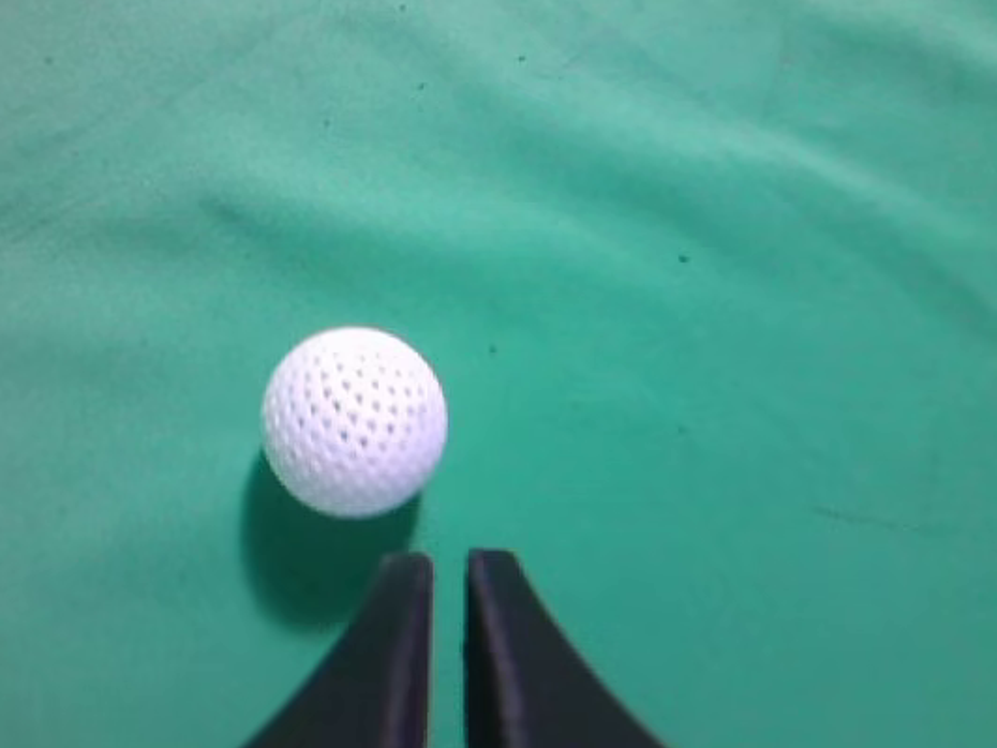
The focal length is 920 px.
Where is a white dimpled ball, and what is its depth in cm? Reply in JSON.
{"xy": [353, 402], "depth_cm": 18.4}
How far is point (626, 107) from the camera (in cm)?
23.6
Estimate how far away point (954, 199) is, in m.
0.241
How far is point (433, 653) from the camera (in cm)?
22.0
